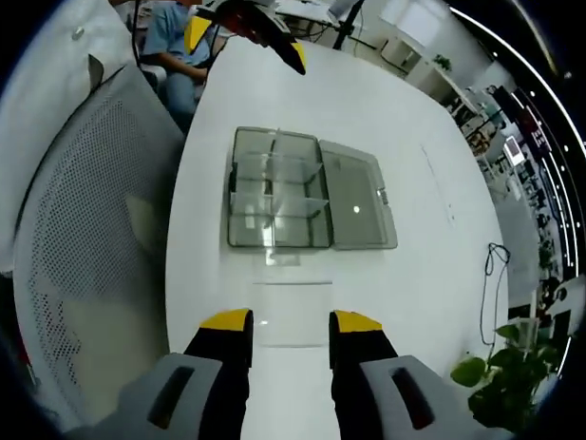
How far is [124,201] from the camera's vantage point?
0.173 meters

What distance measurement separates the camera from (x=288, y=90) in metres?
0.373

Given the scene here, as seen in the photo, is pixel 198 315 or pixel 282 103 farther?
pixel 282 103

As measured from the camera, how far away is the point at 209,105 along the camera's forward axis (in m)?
0.301

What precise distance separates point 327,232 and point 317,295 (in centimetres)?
8.2

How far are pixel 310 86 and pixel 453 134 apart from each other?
768 millimetres

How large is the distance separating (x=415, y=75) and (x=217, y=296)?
4184mm

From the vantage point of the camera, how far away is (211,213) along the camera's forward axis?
240 millimetres

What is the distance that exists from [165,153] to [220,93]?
0.177 meters

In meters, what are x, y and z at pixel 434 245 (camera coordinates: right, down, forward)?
(0.294, 0.052, 0.341)

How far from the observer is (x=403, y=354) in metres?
0.240

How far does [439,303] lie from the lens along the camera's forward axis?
29.8 centimetres

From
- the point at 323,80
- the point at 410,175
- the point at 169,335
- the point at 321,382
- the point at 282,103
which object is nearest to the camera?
the point at 169,335

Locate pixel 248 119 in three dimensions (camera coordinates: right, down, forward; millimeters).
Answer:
(-77, -174, 311)

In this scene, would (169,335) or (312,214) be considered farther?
(312,214)

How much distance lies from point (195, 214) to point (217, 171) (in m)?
0.069

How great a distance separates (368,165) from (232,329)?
0.315 metres

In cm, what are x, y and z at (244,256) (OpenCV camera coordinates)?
(-5.8, 4.3, 23.4)

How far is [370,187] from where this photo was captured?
0.301 metres

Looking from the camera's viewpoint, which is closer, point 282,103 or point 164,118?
point 164,118

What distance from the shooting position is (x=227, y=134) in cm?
28.9

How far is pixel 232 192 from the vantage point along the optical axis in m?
0.216

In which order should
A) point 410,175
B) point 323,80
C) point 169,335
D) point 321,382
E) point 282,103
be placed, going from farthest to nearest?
point 323,80
point 410,175
point 282,103
point 321,382
point 169,335
